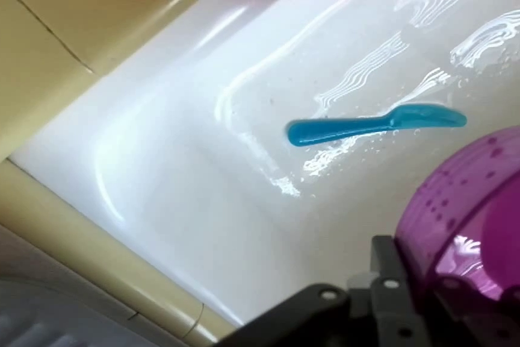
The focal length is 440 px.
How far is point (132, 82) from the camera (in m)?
0.215
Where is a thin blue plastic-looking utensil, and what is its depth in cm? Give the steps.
Position in the image: (310, 131)
Edges: (287, 133), (459, 112)
Size in pixels = sqrt((459 - 287)^2 + (133 - 112)^2) = 173 px
Real size: about 16.7 cm
Distance = focal length * real size / size in pixels = 440 * 16.7 / 173 = 42.5 cm
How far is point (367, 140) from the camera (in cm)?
42.4
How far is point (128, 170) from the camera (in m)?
0.260
